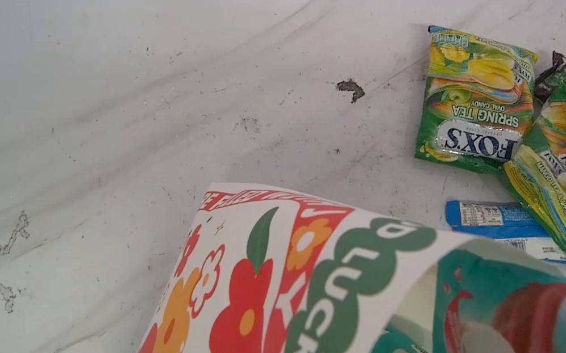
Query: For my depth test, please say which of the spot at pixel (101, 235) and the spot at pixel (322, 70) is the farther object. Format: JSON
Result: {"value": "spot at pixel (322, 70)"}
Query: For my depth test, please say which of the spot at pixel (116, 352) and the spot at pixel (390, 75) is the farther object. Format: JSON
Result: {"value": "spot at pixel (390, 75)"}
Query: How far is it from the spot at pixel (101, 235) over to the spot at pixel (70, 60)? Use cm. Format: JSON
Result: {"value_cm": 18.9}
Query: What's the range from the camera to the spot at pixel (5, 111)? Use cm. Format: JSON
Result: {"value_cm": 40.3}
